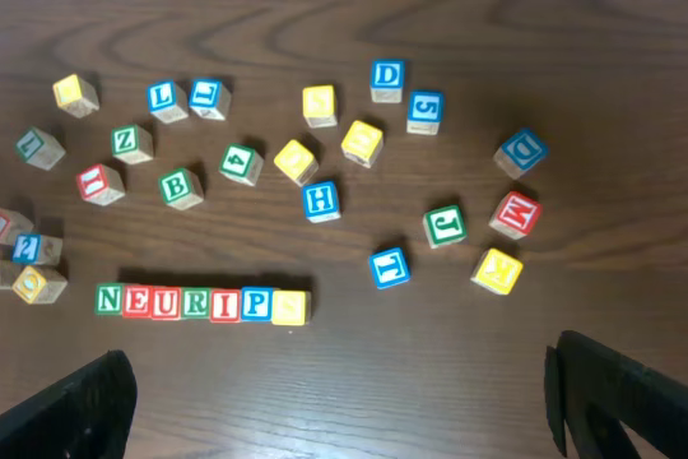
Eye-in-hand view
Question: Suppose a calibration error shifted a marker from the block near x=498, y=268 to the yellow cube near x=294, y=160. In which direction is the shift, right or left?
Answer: left

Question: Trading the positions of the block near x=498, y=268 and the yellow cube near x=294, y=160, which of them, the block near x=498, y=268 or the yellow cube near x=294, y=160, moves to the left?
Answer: the block

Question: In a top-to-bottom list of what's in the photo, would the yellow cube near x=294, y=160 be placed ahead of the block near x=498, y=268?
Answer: yes

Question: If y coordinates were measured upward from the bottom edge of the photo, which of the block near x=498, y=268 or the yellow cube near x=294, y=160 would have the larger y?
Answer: the yellow cube

